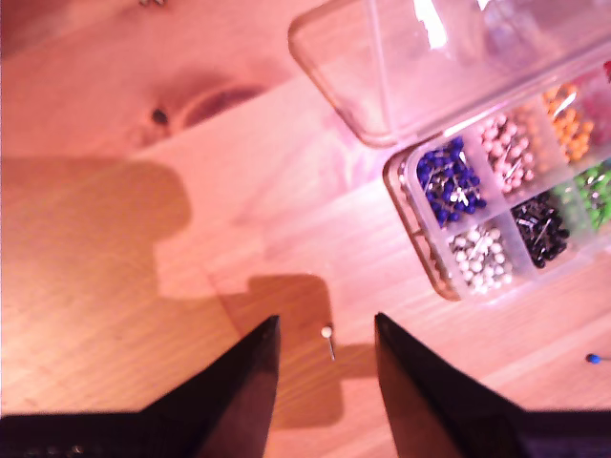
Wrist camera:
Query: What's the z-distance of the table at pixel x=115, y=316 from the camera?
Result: About 6.4 inches
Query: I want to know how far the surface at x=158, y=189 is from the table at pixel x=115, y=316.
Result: About 2.0 inches
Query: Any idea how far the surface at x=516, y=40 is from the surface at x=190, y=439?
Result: About 6.7 inches
